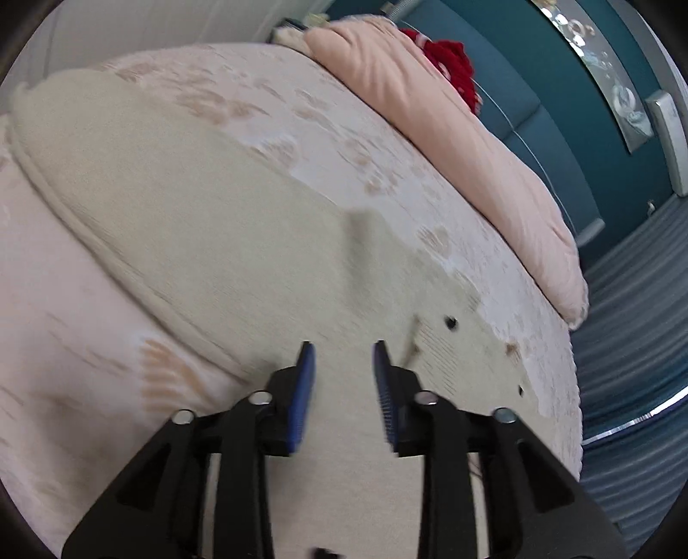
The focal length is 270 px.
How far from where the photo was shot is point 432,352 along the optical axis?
24.9 centimetres

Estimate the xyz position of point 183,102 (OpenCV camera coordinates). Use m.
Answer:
(-0.162, -0.179, 0.186)

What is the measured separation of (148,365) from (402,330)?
20.4 centimetres

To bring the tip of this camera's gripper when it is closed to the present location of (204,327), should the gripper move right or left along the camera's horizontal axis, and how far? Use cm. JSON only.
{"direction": "left", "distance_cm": 7.8}

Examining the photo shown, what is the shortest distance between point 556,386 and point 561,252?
68.5 cm

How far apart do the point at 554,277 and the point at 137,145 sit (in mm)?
1299

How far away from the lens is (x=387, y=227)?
30.2cm

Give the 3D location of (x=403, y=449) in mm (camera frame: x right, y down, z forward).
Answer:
(18, 51, 67)

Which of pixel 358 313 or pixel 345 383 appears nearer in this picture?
pixel 345 383

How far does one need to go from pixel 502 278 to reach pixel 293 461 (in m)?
0.580

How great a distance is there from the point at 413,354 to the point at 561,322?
1.332 m

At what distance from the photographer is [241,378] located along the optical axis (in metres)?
0.134

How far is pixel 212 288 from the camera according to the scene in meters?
0.145

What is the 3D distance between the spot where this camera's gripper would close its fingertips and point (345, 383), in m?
0.058

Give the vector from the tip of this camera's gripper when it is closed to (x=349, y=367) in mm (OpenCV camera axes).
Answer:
(5, 28, 53)

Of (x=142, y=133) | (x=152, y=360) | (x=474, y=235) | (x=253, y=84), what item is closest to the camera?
(x=152, y=360)

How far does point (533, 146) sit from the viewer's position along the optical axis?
1.128 meters

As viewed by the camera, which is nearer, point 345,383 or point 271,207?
point 345,383

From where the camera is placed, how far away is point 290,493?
0.114m

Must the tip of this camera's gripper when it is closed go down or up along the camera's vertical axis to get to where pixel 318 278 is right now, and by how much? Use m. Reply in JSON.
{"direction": "up", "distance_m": 0.035}

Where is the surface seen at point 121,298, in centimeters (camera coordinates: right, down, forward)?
(-12.0, 1.0, 10.6)

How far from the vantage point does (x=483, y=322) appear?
357mm

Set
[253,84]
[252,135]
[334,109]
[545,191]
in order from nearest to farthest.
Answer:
[252,135] → [253,84] → [334,109] → [545,191]

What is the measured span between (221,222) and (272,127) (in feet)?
0.521

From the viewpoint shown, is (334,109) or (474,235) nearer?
(334,109)

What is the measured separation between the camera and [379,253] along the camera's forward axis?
0.880 feet

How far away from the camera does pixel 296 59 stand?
43.1 centimetres
